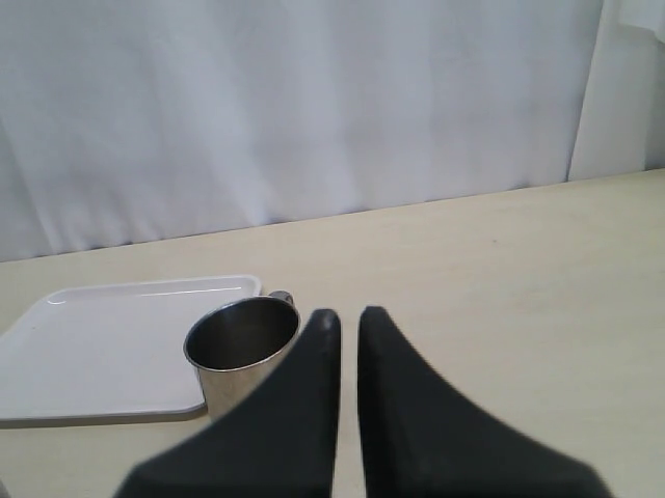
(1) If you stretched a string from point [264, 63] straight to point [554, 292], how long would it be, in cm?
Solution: I'd say 41.8cm.
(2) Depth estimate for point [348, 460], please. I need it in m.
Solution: 0.352m.
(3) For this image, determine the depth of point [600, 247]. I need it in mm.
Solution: It's roughly 555mm from the lens.
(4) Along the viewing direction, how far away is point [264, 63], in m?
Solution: 0.629m or so.
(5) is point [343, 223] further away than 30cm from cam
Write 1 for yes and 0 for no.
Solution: 1
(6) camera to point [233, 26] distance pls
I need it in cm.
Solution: It's roughly 60.8cm from the lens.
